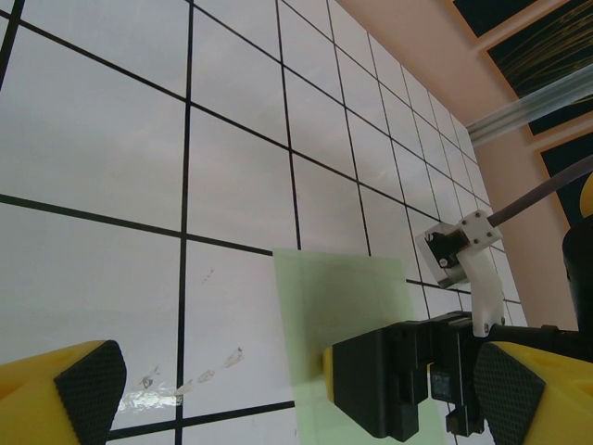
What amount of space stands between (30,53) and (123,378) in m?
0.18

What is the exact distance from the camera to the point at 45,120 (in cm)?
18.3

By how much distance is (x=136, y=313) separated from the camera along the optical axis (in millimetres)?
184

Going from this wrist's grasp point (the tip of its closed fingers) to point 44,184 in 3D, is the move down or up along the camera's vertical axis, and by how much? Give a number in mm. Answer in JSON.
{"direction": "up", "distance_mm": 54}

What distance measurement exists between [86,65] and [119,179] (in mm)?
71

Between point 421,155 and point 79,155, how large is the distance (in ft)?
1.58

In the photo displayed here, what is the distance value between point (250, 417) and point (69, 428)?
15.5cm

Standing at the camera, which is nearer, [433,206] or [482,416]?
[482,416]

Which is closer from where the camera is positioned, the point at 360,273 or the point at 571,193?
the point at 360,273

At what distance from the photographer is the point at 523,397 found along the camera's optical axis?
0.07 metres

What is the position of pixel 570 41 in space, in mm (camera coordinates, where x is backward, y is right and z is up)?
(-643, 487, 324)

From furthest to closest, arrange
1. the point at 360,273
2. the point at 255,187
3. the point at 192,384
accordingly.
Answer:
the point at 360,273 → the point at 255,187 → the point at 192,384

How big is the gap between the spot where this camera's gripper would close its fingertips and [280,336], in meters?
0.16

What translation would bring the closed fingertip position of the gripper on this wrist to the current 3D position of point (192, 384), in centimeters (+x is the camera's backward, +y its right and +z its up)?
(-9.9, -5.6, -5.0)

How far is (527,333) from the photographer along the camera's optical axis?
0.20 meters

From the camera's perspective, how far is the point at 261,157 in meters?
0.29

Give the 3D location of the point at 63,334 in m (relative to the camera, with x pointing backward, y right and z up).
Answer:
(-0.159, -0.101, -0.048)

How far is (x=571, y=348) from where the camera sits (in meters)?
0.19

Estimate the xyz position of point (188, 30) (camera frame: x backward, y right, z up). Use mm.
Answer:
(-280, -82, 149)

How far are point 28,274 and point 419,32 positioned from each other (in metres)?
0.64

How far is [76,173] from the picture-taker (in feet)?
0.61

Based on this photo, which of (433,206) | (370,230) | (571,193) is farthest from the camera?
(571,193)

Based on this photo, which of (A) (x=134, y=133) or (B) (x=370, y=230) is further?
(B) (x=370, y=230)

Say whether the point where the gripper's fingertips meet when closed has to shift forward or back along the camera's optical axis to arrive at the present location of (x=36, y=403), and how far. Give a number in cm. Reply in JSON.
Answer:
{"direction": "back", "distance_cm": 2.9}

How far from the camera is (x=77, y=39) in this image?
0.21m

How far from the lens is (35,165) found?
0.569 ft

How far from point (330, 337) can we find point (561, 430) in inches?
8.76
